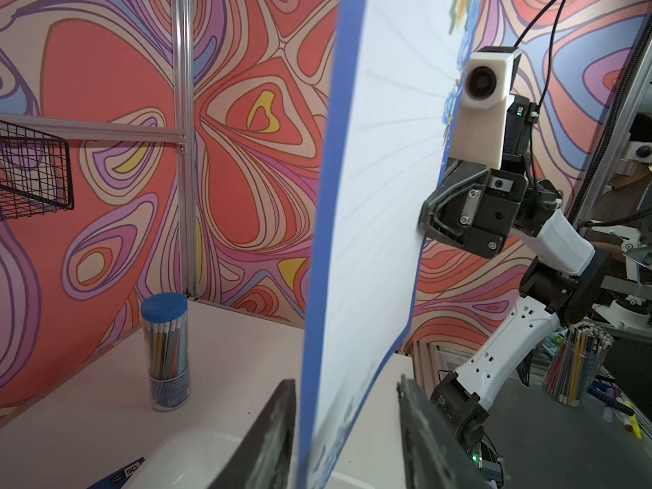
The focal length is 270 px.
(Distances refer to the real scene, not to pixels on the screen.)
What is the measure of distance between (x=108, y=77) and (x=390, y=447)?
0.88m

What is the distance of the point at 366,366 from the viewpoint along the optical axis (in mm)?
141

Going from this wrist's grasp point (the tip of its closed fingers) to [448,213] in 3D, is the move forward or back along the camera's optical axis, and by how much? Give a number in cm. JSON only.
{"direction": "forward", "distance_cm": 12.7}

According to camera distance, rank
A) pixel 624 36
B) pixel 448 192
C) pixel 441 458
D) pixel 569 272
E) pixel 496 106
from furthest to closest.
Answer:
1. pixel 624 36
2. pixel 569 272
3. pixel 496 106
4. pixel 448 192
5. pixel 441 458

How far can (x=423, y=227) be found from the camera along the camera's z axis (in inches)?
7.57

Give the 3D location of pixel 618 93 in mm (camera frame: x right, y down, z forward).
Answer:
(608, -293, 517)

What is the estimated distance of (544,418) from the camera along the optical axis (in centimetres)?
59.6

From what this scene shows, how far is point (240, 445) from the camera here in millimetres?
68

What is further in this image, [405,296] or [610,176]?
[610,176]

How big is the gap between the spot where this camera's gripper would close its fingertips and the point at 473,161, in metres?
0.22

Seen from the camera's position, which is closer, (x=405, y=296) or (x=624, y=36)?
(x=405, y=296)

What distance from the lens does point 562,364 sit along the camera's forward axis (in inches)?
24.96

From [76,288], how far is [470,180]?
0.76 meters

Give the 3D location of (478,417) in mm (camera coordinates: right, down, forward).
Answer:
(253, 268, 436)

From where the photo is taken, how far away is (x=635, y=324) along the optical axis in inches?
37.00

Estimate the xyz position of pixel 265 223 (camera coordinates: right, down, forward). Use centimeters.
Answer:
(-17.1, -5.7, 80.5)

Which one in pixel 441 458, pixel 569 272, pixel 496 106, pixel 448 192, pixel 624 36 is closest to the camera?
pixel 441 458

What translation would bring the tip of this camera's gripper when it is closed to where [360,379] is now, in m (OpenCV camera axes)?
(0.010, 0.013, 0.038)

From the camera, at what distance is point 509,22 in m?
0.53

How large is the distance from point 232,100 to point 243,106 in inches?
1.26

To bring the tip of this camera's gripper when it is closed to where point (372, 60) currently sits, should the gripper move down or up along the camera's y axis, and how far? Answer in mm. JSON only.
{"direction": "up", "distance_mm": 88}

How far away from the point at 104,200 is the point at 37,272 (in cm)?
17.1

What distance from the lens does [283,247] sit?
814 mm

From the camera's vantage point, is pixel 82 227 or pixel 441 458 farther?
pixel 82 227

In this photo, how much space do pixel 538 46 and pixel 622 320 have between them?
104.0 cm

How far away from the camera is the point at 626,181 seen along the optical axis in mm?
557

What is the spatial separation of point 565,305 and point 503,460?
308 mm
